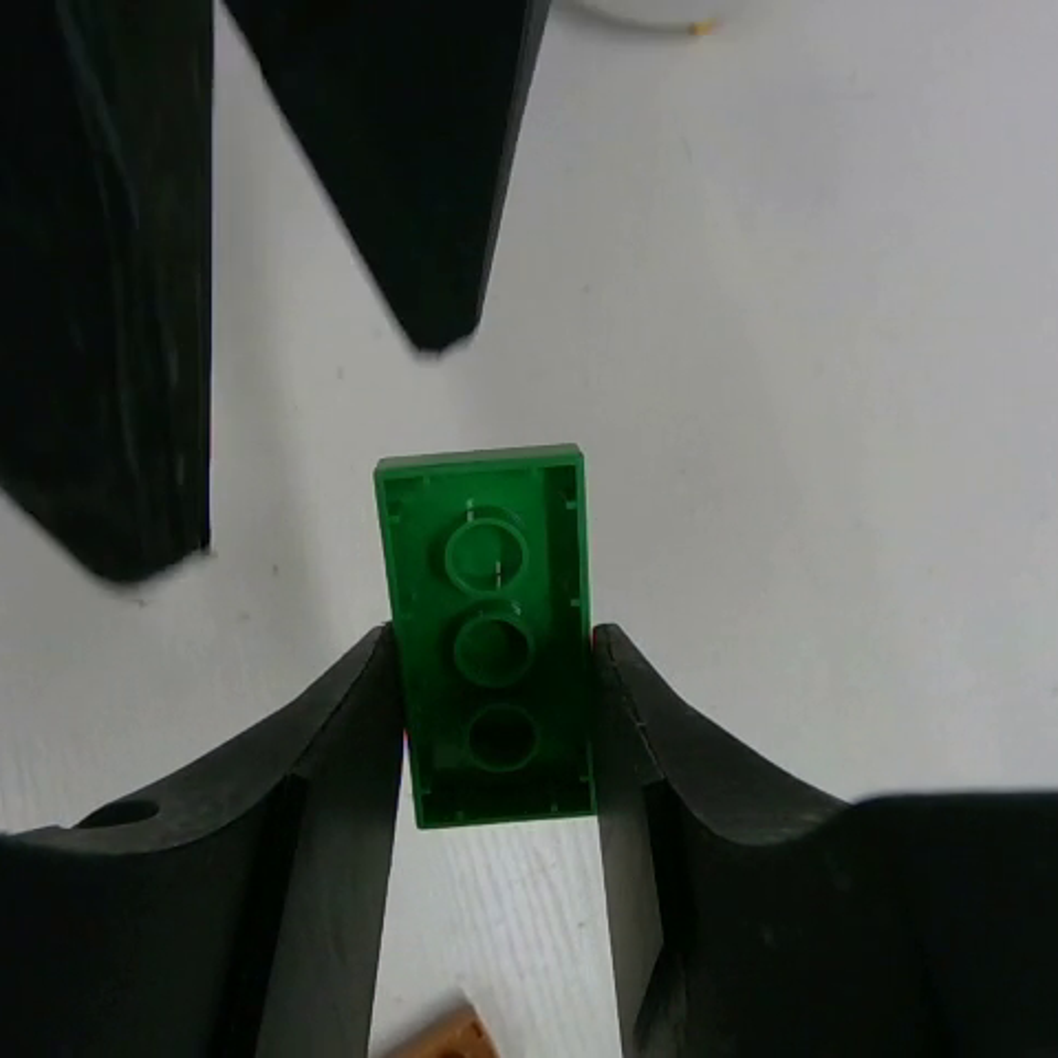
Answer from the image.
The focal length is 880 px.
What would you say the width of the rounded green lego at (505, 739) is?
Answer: 11 millimeters.
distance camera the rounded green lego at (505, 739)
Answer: 140 millimeters.
